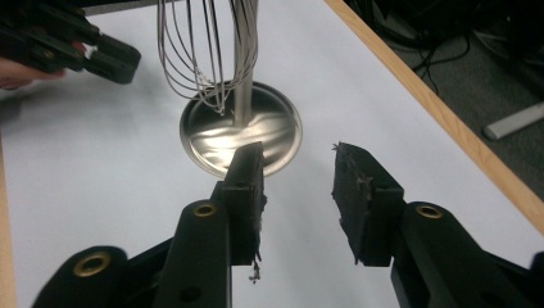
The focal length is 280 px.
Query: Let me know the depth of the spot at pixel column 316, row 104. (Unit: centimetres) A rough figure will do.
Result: roughly 37 cm
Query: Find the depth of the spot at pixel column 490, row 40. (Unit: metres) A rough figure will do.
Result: roughly 1.58 m
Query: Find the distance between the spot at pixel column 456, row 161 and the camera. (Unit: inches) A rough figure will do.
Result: roughly 14 in
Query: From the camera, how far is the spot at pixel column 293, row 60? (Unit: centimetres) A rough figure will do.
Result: roughly 41 cm
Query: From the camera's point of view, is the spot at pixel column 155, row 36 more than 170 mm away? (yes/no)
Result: yes
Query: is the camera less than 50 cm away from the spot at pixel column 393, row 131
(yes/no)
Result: yes
